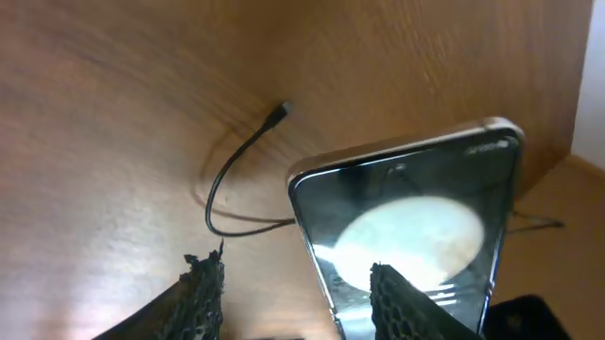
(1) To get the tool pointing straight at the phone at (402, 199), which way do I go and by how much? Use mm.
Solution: Right by 33 millimetres; up by 20 millimetres
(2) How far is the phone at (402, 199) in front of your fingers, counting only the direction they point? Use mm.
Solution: 15 millimetres
